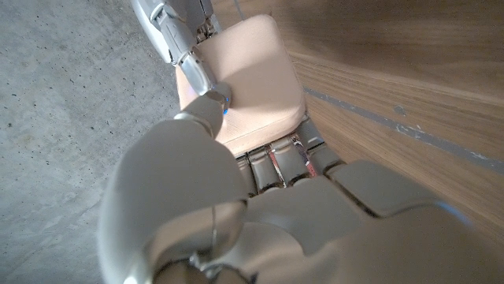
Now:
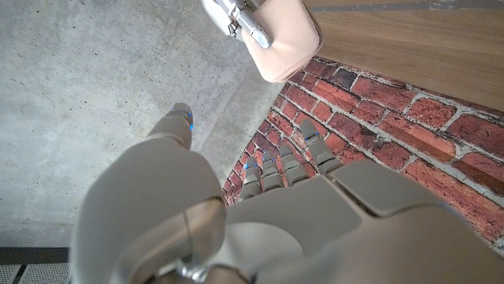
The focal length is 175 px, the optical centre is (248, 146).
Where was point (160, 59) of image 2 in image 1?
[94, 61]
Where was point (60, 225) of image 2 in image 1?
out of view
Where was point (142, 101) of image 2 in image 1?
[46, 102]
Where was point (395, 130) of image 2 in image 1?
hidden
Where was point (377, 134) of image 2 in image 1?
hidden
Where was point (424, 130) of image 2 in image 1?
hidden
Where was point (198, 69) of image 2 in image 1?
[146, 91]
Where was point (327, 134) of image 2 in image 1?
hidden
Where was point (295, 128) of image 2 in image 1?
hidden
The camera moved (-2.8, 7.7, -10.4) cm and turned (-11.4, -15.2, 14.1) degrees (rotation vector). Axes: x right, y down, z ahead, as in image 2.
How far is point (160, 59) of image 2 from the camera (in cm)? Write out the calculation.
Same point in image 1: (94, 61)
Lens distortion: small, but non-square pixels can throw off triangulation
Depth by eye: about 74.5 cm
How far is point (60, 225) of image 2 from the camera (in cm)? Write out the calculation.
Same point in image 1: out of view, so can't triangulate
Depth by eye: about 92.1 cm
